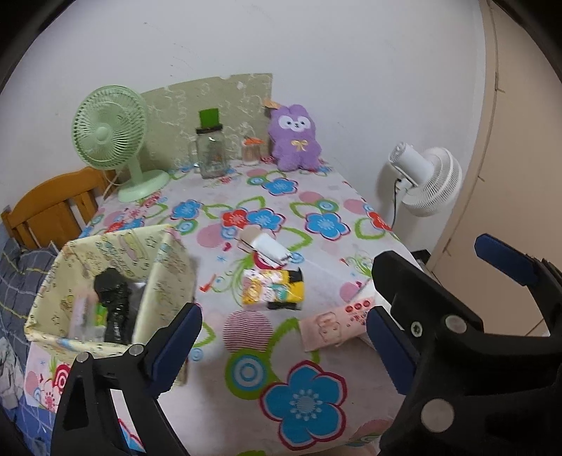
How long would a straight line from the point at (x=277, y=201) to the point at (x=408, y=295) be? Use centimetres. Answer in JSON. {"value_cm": 40.1}
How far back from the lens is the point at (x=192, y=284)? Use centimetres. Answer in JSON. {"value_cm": 26.0}
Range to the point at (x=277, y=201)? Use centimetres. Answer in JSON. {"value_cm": 44.3}
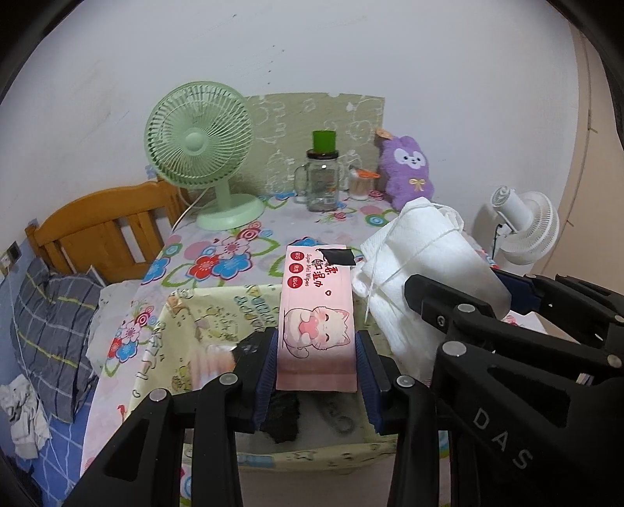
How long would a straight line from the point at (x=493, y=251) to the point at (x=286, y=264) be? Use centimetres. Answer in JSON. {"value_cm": 84.0}
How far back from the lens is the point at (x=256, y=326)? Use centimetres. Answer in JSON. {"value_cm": 23.9}
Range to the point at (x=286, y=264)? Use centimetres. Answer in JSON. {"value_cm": 14.5}
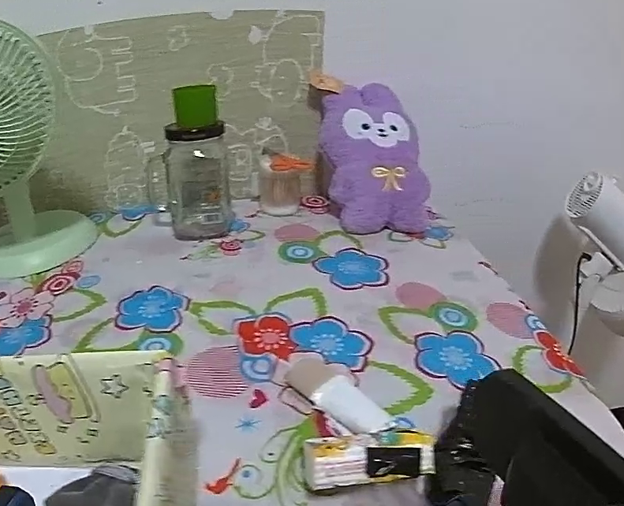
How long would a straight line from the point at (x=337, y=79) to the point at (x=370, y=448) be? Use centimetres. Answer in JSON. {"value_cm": 55.3}
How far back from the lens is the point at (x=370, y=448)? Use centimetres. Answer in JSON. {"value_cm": 25.2}
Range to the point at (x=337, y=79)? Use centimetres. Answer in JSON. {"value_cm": 67.4}
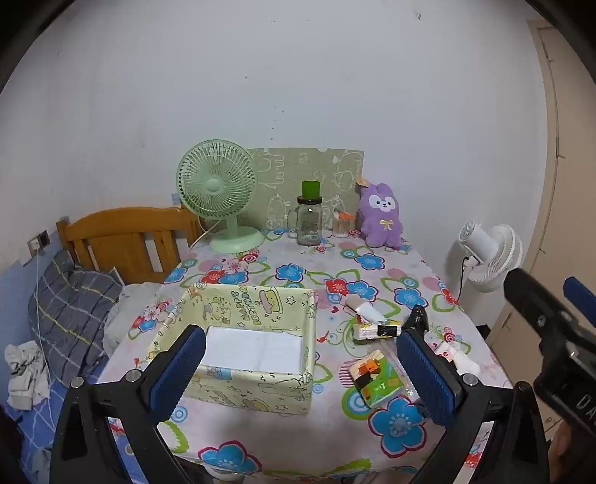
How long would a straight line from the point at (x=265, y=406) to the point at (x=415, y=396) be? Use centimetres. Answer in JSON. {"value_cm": 21.2}
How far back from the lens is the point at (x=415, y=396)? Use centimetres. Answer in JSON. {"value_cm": 24.3}
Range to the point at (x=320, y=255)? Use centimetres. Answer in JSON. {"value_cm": 63.7}
